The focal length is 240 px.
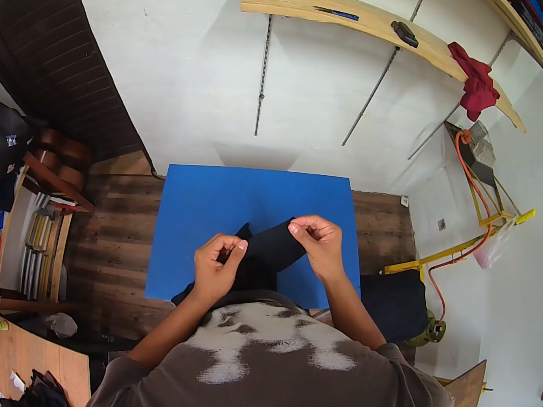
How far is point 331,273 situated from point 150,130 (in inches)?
49.18

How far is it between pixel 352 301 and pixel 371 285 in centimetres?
102.2

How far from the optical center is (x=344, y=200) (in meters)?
0.878

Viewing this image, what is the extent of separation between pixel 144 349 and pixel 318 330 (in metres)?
0.310

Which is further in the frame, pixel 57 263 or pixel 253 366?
pixel 57 263

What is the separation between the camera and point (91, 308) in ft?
3.925

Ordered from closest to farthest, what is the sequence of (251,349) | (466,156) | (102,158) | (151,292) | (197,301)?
1. (251,349)
2. (197,301)
3. (151,292)
4. (466,156)
5. (102,158)

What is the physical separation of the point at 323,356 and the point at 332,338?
5.0 centimetres

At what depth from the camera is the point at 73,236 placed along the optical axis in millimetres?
1399

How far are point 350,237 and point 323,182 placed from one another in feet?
0.769

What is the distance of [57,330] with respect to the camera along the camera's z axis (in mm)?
854

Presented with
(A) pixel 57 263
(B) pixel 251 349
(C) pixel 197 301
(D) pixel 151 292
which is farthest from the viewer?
(A) pixel 57 263

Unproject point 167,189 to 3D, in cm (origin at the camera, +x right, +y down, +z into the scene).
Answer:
(-34.8, -5.0, 76.1)

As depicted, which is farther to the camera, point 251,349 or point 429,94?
point 429,94

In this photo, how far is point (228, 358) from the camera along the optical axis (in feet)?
0.806

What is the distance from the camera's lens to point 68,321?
3.043ft

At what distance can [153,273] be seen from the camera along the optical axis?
67.0 cm

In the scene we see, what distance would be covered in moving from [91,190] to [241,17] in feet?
5.538

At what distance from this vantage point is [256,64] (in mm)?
852

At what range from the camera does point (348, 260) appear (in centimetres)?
79.7

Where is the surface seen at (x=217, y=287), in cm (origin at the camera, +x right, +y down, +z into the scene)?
(-9.2, 14.7, 39.6)

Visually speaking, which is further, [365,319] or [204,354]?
[365,319]

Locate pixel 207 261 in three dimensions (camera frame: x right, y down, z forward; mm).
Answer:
(-110, 100, 399)
